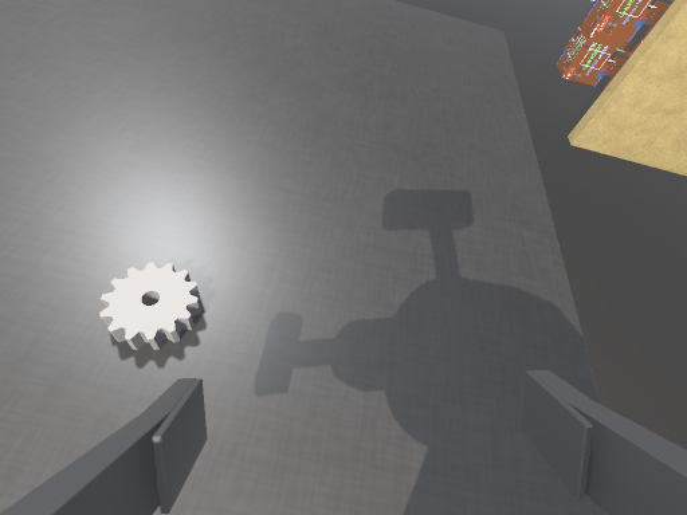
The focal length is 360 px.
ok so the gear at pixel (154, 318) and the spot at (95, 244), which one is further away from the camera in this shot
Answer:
It would be the spot at (95, 244).
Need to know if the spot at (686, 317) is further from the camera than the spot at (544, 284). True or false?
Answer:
true
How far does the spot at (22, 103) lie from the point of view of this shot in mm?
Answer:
It's about 270 mm away.
